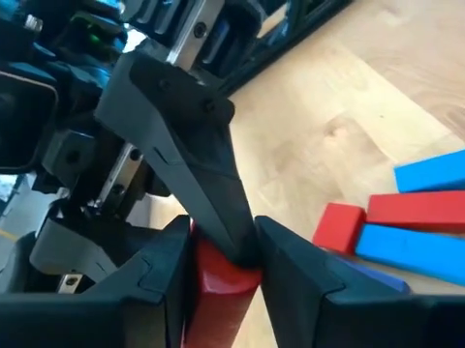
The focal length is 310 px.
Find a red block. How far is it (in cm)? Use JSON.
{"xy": [451, 212], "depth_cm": 20.0}
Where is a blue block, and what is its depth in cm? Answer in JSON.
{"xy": [462, 261], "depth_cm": 18.1}
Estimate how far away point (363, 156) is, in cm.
28.8
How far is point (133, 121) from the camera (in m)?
0.12
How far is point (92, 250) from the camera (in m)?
0.13
